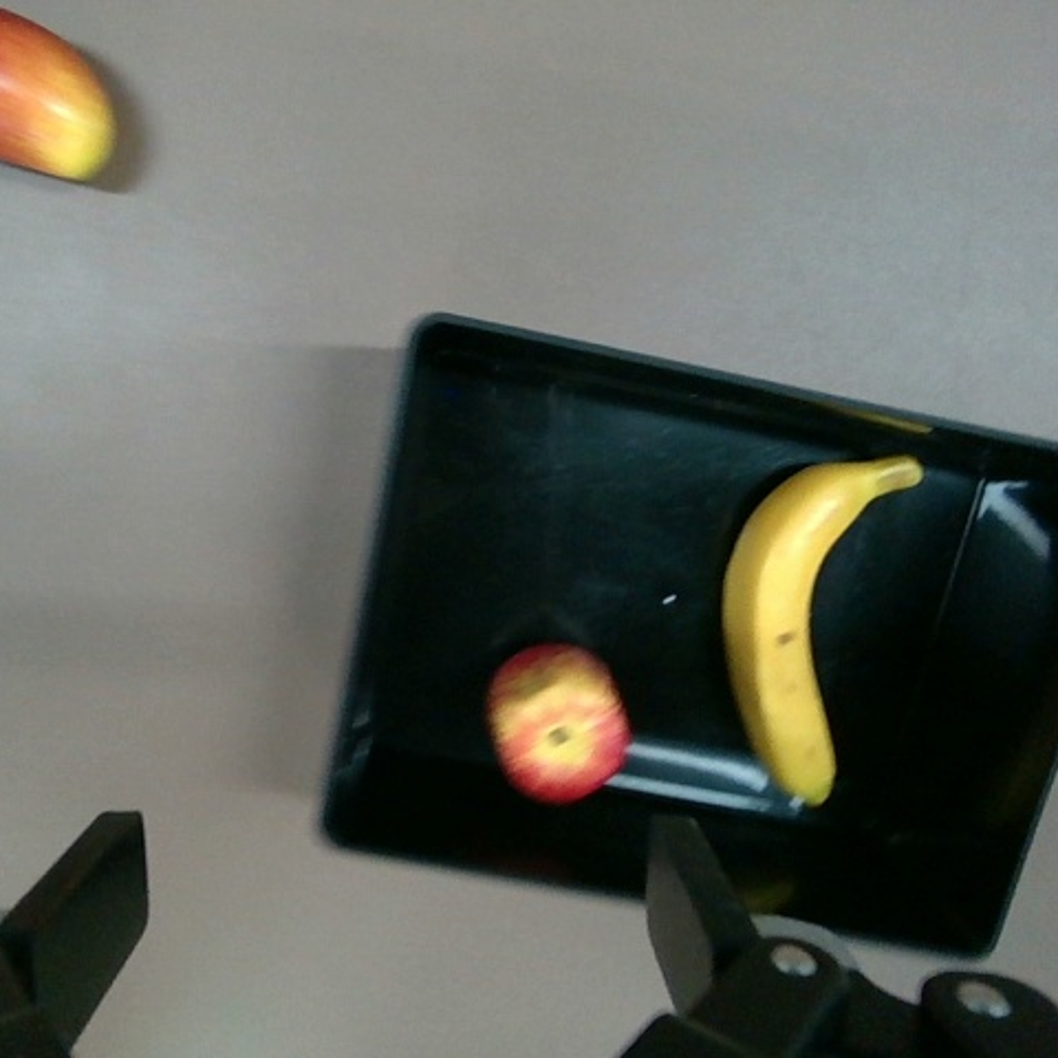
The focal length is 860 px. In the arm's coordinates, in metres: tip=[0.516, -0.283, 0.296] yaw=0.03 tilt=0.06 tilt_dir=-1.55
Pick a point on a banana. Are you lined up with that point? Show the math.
Banana: pixel (787, 538)
Going straight down, the gripper lands at: (431, 569)
Gap right in the image ≈ 0.178 m
Gap up in the image ≈ 0.020 m
Image right, in the arm's axes = (cos(yaw), sin(yaw)) = (cos(0.03), sin(0.03)) = (1.000, 0.030)
Image up, in the arm's axes = (-sin(yaw), cos(yaw)) = (-0.030, 1.000)
Move = gap right * image right + gap up * image up = 0.178 * (1.000, 0.030) + 0.020 * (-0.030, 1.000) = (0.177, 0.025) m
New position = tip + move = (0.516, -0.283) + (0.177, 0.025) = (0.693, -0.258) m
Distance to move = sqrt(0.177^2 + 0.025^2) = 0.179 m
Lined up (within 0.02 m)? 0.179 >= 0.02, so no
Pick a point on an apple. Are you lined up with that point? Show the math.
Apple: pixel (558, 721)
Going straight down, the gripper lands at: (431, 569)
Gap right in the image ≈ 0.061 m
Gap up in the image ≈ -0.064 m
Image right, in the arm's axes = (cos(yaw), sin(yaw)) = (cos(0.03), sin(0.03)) = (1.000, 0.030)
Image up, in the arm's axes = (-sin(yaw), cos(yaw)) = (-0.030, 1.000)
Move = gap right * image right + gap up * image up = 0.061 * (1.000, 0.030) + (-0.064) * (-0.030, 1.000) = (0.063, -0.062) m
New position = tip + move = (0.516, -0.283) + (0.063, -0.062) = (0.579, -0.345) m
Distance to move = sqrt(0.063^2 + (-0.062)^2) = 0.088 m
Lined up (within 0.02 m)? 0.088 >= 0.02, so no
